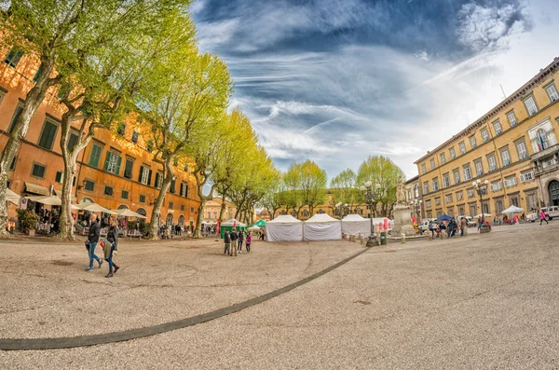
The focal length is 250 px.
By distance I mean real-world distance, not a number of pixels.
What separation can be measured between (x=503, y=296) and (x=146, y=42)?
1882cm

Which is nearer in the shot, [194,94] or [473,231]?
[194,94]

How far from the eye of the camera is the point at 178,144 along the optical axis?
2058 centimetres

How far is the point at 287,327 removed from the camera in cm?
362

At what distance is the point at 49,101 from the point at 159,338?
24570mm

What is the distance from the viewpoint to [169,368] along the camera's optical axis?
8.21 feet

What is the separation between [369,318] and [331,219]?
2298 centimetres

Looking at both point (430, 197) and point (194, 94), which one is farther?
point (430, 197)

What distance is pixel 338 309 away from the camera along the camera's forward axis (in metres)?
4.35

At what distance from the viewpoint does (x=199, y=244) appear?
19109 millimetres

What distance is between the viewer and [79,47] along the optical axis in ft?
38.8

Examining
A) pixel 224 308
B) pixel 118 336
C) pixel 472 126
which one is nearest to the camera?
pixel 118 336

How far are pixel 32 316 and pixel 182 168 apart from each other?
117 ft

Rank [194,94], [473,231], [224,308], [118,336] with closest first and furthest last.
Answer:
[118,336] → [224,308] → [194,94] → [473,231]

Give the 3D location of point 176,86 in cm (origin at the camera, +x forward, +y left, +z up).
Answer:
(1878, 781, 749)

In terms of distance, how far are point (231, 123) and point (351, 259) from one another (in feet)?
62.4

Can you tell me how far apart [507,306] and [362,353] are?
3.19 meters

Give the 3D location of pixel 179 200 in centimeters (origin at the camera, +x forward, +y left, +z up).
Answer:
(3684, 1490, -236)

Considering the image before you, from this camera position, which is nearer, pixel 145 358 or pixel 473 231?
pixel 145 358

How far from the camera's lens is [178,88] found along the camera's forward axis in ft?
61.5

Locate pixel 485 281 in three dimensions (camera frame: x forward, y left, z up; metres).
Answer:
(5.77, -4.81, -2.26)

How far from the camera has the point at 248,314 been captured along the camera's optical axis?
4164 millimetres

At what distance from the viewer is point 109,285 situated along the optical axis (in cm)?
572
